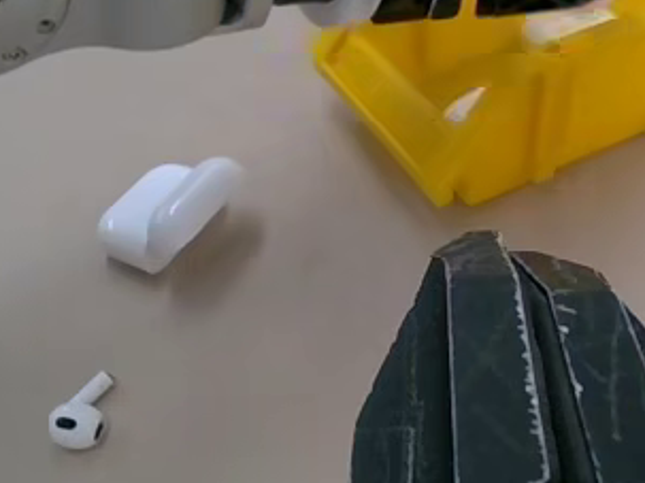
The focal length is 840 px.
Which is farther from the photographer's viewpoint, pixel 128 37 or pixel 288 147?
pixel 288 147

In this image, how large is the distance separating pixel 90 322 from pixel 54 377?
0.085ft

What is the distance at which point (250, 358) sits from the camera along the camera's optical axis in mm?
317

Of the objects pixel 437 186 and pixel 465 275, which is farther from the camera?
pixel 437 186

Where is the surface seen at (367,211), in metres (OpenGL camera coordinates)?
(0.020, 0.013, -0.363)

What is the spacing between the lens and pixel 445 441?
0.203 feet

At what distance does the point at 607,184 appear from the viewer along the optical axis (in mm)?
365

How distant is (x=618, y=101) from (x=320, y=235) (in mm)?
141

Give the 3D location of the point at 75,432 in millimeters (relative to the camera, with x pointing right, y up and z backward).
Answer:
(-82, -64, -298)

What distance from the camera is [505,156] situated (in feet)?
1.101

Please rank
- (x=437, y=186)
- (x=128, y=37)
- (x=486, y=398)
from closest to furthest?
(x=486, y=398)
(x=128, y=37)
(x=437, y=186)

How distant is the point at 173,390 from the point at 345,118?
0.163 meters

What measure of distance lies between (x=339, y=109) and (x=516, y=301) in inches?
13.76

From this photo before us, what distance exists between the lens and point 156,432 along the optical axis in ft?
0.980

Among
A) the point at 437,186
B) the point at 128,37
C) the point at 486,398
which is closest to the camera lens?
the point at 486,398

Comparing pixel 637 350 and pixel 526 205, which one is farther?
pixel 526 205

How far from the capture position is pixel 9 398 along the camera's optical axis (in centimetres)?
31.4

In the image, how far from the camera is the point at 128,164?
0.395 meters

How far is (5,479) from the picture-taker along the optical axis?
292 mm

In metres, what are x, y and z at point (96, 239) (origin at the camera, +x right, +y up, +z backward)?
(-0.092, 0.001, -0.365)

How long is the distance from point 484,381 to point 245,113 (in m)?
0.363

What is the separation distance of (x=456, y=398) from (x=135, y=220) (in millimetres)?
289

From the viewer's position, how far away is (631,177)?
36.8 cm
